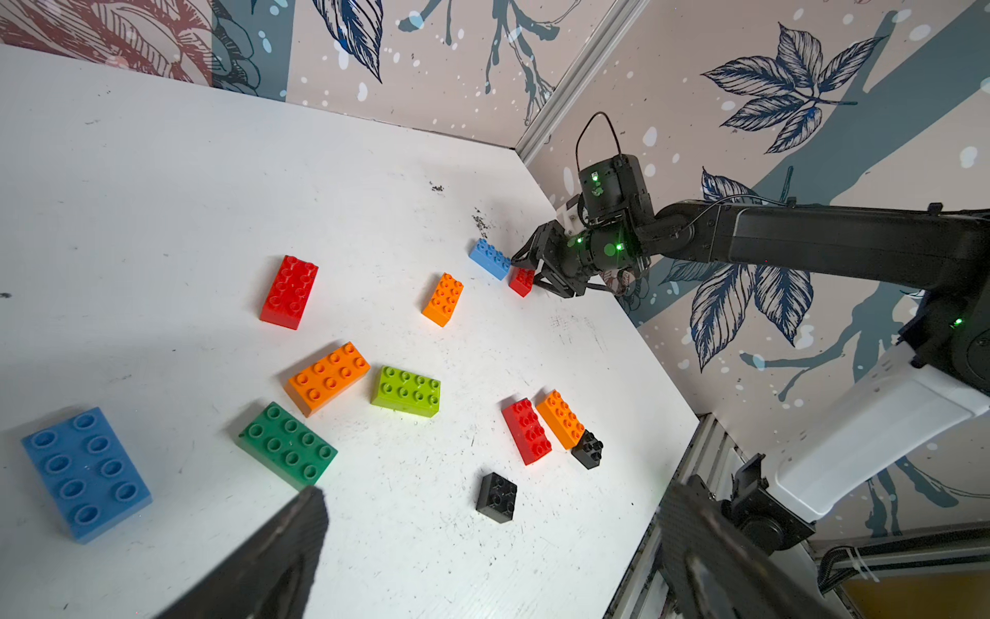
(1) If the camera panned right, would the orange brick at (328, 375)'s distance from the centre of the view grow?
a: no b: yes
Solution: b
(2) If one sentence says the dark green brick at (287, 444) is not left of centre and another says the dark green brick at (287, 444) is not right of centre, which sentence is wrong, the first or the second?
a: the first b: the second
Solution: a
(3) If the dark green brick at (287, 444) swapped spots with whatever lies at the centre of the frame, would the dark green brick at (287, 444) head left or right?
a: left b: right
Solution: b
